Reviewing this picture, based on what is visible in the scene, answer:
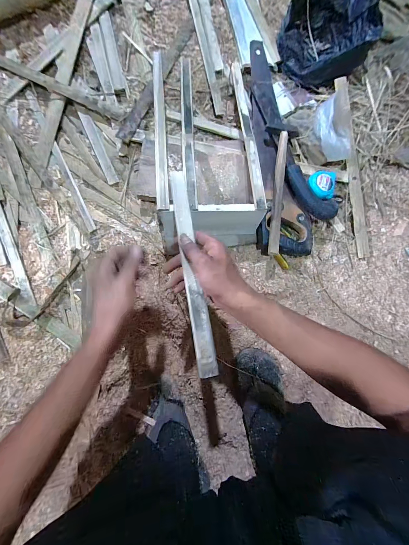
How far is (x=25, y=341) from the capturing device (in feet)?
1.487

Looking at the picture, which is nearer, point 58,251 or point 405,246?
point 58,251

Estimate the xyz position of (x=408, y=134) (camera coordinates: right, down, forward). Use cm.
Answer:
(54.2, -36.5, 63.1)

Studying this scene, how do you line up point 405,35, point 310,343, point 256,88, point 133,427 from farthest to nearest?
point 405,35
point 256,88
point 133,427
point 310,343

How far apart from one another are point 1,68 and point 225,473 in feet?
3.245

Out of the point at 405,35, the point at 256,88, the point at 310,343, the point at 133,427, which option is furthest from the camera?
the point at 405,35

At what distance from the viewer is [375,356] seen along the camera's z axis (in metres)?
0.290

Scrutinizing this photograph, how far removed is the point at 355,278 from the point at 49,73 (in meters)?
0.860

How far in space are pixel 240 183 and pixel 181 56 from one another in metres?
0.344

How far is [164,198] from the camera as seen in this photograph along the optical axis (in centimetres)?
41.7

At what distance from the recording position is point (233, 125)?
56.0 centimetres

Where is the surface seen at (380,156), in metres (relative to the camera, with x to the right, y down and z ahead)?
(0.426, -0.280, 0.576)

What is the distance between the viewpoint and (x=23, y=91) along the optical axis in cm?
52.1

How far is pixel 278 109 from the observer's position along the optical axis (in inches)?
21.61

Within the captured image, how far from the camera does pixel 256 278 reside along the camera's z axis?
1.723 ft

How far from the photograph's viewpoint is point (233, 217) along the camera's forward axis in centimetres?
51.0

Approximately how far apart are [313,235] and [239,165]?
0.751 ft

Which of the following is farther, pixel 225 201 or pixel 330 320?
pixel 330 320

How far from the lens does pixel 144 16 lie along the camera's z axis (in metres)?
0.557

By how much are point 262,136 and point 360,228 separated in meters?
0.315

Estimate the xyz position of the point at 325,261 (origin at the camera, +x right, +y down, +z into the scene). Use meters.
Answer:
(0.279, -0.024, 0.549)

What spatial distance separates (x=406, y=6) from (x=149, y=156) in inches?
30.40

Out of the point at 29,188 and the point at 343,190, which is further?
the point at 343,190
